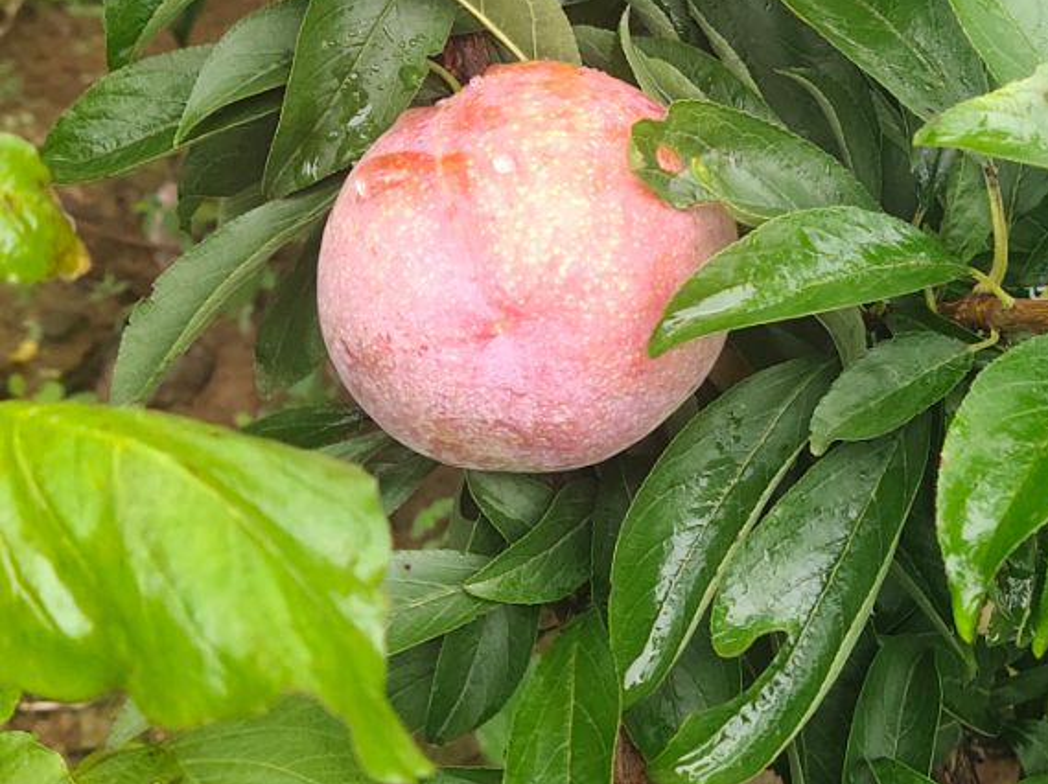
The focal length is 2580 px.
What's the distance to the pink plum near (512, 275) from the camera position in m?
0.378 m
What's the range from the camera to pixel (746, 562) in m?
0.381 m
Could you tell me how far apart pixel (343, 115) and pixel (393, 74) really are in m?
0.010 m
